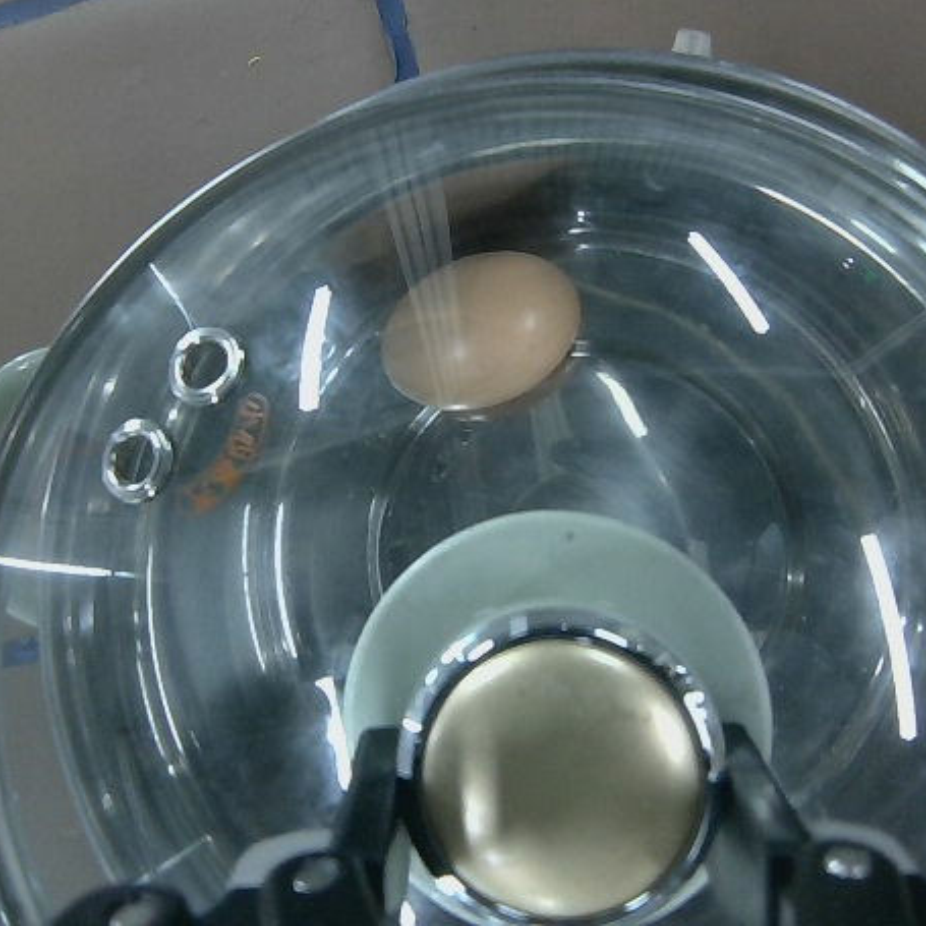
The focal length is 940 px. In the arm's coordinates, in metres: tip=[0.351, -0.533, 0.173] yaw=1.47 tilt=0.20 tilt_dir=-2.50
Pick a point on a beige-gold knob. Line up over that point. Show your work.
Beige-gold knob: pixel (562, 770)
Going straight down, the gripper lands at: (551, 785)
Offset right in the image ≈ 0.004 m
Offset up in the image ≈ 0.009 m
Image right, in the arm's axes = (cos(yaw), sin(yaw)) = (cos(1.47), sin(1.47)) = (0.101, 0.995)
Image up, in the arm's axes = (-sin(yaw), cos(yaw)) = (-0.995, 0.101)
Move = offset right × image right + offset up × image up = 0.004 × (0.101, 0.995) + 0.009 × (-0.995, 0.101) = (-0.009, 0.005) m
Target = tip + move = (0.351, -0.533) + (-0.009, 0.005) = (0.342, -0.528) m
Length of the move = √((-0.009)² + 0.005²) = 0.010 m
Lined up before moving (within 0.02 m)? 0.010 < 0.02, so yes
